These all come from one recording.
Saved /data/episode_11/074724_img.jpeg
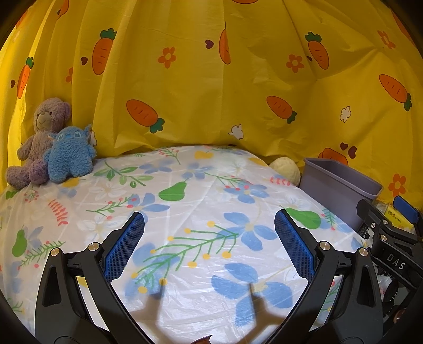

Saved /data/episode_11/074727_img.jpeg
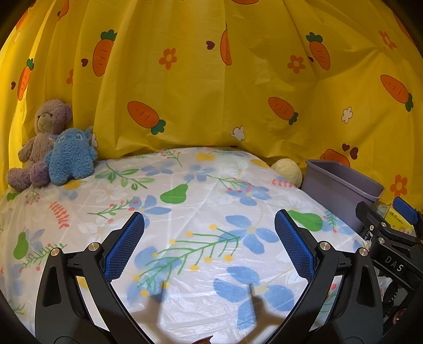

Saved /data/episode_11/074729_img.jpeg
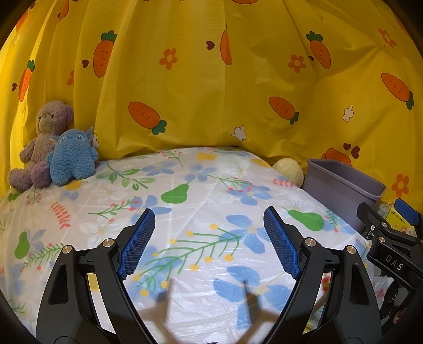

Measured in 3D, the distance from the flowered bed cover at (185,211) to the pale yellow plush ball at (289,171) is 16.4in.
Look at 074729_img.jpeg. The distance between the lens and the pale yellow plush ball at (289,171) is 21.0in.
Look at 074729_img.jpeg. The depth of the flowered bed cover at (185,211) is 11.8in.
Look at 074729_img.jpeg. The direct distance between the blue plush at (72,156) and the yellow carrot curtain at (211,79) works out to 19.5in.
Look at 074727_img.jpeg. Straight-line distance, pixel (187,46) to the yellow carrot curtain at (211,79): 5.5in.
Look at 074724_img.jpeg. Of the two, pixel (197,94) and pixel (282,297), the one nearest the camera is pixel (282,297).
